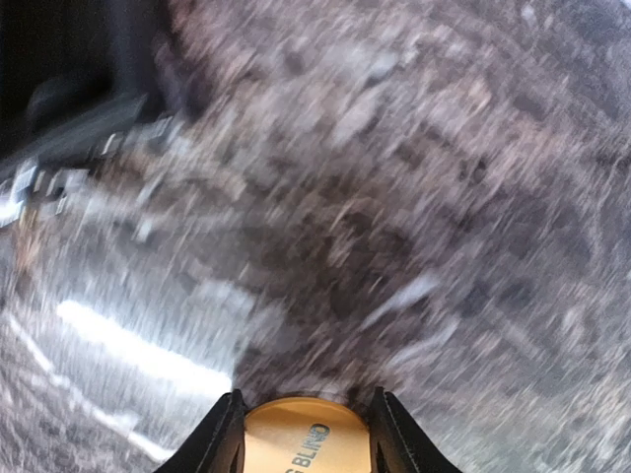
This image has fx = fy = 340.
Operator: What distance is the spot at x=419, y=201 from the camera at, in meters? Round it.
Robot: 0.09 m
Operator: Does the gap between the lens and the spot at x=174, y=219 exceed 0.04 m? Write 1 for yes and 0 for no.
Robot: 1
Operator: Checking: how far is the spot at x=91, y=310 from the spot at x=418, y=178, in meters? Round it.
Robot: 0.11 m
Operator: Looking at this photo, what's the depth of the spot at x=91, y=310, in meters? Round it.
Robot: 0.09 m
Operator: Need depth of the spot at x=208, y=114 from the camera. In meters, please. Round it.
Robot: 0.09 m
